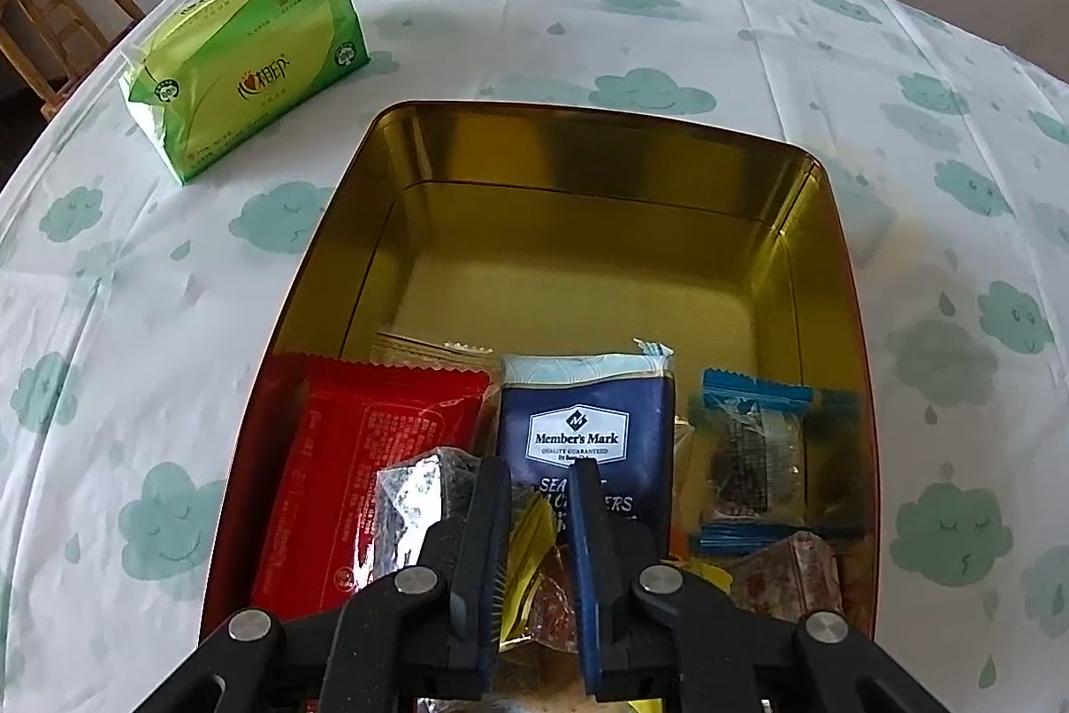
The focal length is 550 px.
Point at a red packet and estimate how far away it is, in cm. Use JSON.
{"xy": [368, 420], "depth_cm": 15.2}
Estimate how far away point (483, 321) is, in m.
0.204
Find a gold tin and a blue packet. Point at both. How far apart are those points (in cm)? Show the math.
Gold tin: at (515, 228), depth ≈ 22.4 cm
Blue packet: at (565, 408), depth ≈ 14.9 cm
Offset across the image ≈ 6.7 cm
Depth offset = 22.4 - 14.9 = 7.5 cm
Total distance = √(offset across the image² + depth offset²) = √(6.7² + 7.5²) = 10.1 cm
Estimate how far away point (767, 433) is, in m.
0.162
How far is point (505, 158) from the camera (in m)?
0.213
